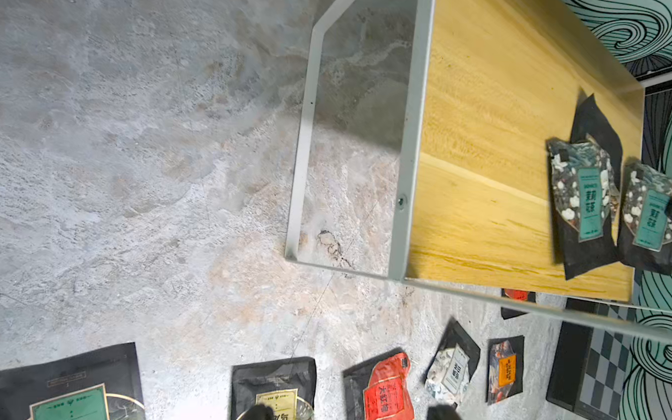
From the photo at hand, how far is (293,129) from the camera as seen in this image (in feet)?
1.018

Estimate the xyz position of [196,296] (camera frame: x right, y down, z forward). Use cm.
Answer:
(-10.8, 6.4, 26.3)

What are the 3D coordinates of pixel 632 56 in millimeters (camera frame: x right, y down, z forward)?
(603, -292, 674)

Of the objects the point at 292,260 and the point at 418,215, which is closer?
the point at 418,215

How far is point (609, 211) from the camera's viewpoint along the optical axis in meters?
0.253

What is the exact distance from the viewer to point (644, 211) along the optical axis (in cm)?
28.0

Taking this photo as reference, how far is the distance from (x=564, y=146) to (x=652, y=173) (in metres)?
0.146

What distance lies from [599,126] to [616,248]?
93 millimetres

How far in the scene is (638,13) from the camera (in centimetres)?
57.6

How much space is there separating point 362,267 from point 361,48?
8.24 inches

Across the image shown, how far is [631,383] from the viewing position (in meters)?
0.625

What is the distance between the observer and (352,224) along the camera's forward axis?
33.8cm

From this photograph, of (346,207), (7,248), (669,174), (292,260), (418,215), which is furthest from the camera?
(669,174)

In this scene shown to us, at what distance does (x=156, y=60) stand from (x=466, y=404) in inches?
18.95

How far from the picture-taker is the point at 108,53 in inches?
9.59

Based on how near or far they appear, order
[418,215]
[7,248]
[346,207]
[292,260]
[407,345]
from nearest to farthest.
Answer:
1. [418,215]
2. [7,248]
3. [292,260]
4. [346,207]
5. [407,345]

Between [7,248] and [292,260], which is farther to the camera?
[292,260]

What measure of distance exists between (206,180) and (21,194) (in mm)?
108

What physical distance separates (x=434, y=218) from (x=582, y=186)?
0.139 m

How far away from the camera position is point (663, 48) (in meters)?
0.636

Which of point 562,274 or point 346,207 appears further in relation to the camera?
point 346,207

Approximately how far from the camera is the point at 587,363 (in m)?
0.507

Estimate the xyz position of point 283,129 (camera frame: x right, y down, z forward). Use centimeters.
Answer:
(-4.6, -6.5, 30.5)
